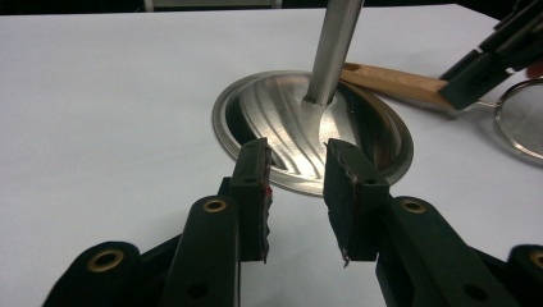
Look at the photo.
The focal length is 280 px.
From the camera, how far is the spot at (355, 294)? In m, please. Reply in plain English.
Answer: About 0.12 m.
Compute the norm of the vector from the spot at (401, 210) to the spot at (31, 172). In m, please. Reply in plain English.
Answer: approx 0.18 m
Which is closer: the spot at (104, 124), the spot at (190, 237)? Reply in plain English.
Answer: Should be the spot at (190, 237).
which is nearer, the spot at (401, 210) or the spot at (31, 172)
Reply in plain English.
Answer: The spot at (401, 210) is nearer the lens.
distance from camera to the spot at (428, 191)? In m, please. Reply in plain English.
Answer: The camera is 0.17 m from the spot at (428, 191).
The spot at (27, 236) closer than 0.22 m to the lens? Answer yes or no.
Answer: yes
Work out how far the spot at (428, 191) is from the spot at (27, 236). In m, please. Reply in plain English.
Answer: Around 0.21 m, point to point.
